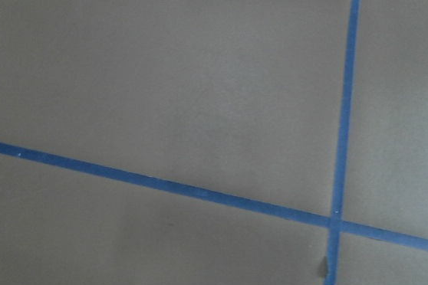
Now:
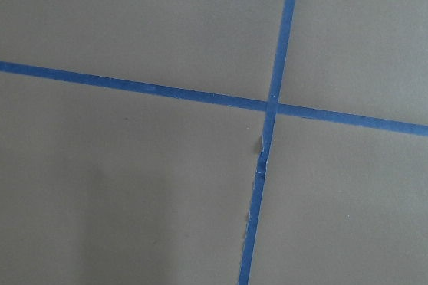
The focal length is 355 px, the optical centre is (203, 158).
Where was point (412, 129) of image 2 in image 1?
out of view
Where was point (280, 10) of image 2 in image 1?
[335, 128]
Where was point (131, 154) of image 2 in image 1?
[173, 267]
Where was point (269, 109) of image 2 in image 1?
[332, 226]
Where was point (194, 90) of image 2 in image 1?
[249, 199]
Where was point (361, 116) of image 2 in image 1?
out of view
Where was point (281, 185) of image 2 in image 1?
out of view
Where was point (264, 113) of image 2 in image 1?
[327, 229]
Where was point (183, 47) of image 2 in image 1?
[239, 155]
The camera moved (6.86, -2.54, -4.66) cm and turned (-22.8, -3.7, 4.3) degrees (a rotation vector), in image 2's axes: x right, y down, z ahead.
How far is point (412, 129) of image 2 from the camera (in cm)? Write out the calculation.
Same point in image 1: out of view, so can't triangulate
Estimated depth: about 34.8 cm
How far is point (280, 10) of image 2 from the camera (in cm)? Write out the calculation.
Same point in image 1: (335, 128)
Lens distortion: small
Corrected for the turn = (335, 128) rotated by (22.8, 3.7, -4.3) degrees = (373, -44)
Shift in x = 373 - 280 = 93 px
Pixels from centre = 373 - 203 = 170 px
Depth = (focal length * move right - pixels from centre * move ahead) / shift = (355 * 6.86 - 170 * (-4.66)) / 93 = (2435.3 - (-792.2)) / 93 = 3227.5 / 93 = 34.7 cm
